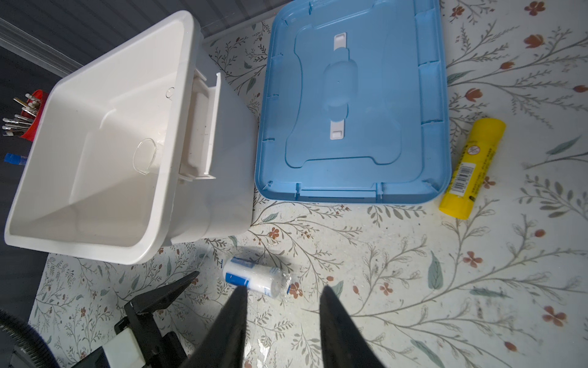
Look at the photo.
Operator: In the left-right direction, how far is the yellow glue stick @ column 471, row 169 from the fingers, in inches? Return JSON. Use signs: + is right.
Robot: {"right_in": 7.3}
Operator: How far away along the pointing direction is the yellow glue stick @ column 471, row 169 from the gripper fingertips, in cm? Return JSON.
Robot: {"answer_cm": 12.0}
